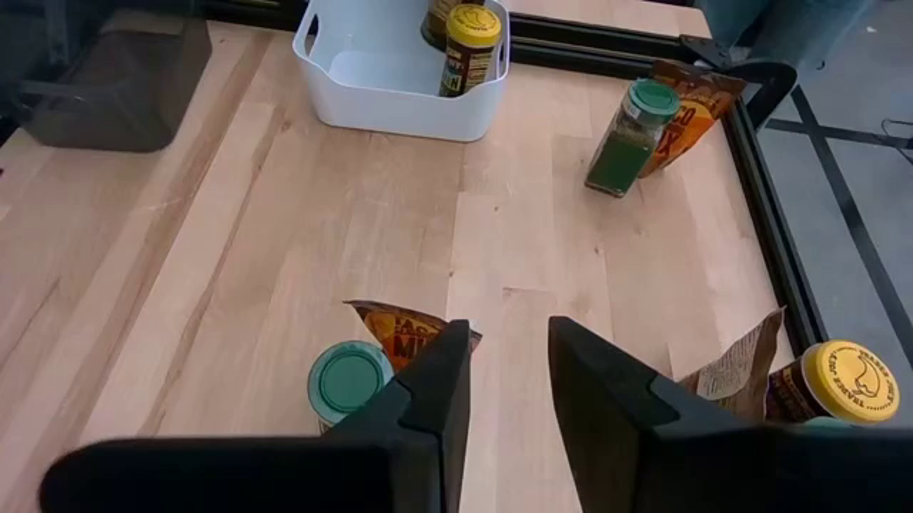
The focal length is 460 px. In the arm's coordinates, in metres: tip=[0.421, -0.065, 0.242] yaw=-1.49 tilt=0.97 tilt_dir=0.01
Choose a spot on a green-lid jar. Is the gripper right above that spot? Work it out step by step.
Green-lid jar: at (353, 385)
Spot straight below the gripper: (437, 490)
Offset right in the image ≈ -0.051 m
Offset up in the image ≈ 0.034 m
Image right, in the arm's axes = (cos(yaw), sin(yaw)) = (cos(-1.49), sin(-1.49)) = (0.081, -0.997)
Image up, in the arm's axes = (-sin(yaw), cos(yaw)) = (0.997, 0.081)
Move = offset right × image right + offset up × image up = -0.051 × (0.081, -0.997) + 0.034 × (0.997, 0.081) = (0.030, 0.054) m
Target = tip + move = (0.421, -0.065) + (0.030, 0.054) = (0.451, -0.011) m
Distance to move = √(0.030² + 0.054²) = 0.062 m
Lined up (within 0.02 m)? 0.062 ≥ 0.02, so no
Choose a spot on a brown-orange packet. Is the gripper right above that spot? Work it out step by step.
Brown-orange packet: at (403, 331)
Spot straight below the gripper: (437, 490)
Offset right in the image ≈ -0.028 m
Offset up in the image ≈ 0.084 m
Image right, in the arm's axes = (cos(yaw), sin(yaw)) = (cos(-1.49), sin(-1.49)) = (0.081, -0.997)
Image up, in the arm's axes = (-sin(yaw), cos(yaw)) = (0.997, 0.081)
Move = offset right × image right + offset up × image up = -0.028 × (0.081, -0.997) + 0.084 × (0.997, 0.081) = (0.081, 0.035) m
Target = tip + move = (0.421, -0.065) + (0.081, 0.035) = (0.502, -0.030) m
Distance to move = √(0.081² + 0.035²) = 0.088 m
Lined up (within 0.02 m)? 0.088 ≥ 0.02, so no
